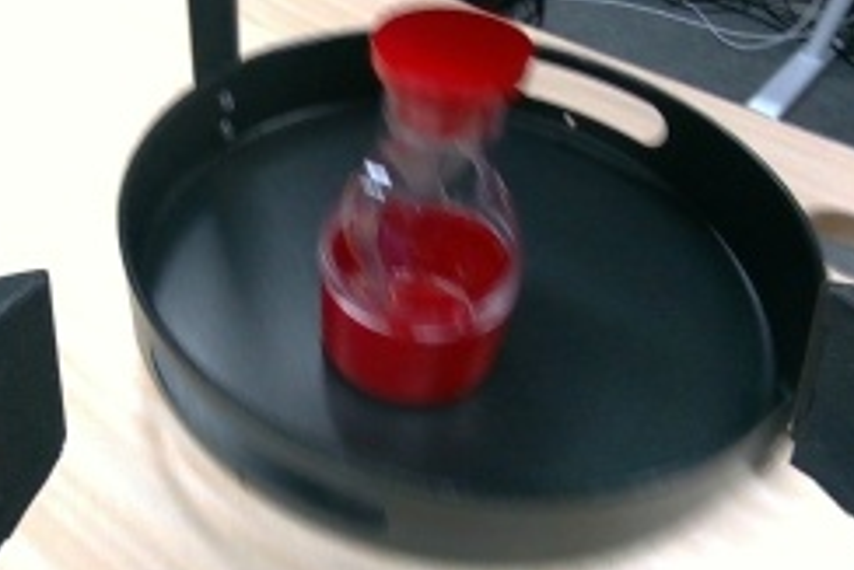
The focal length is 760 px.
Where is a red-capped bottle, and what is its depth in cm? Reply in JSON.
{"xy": [421, 236], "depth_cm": 22.2}
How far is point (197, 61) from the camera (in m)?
0.314
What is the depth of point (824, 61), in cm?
172.2
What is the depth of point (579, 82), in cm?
41.1
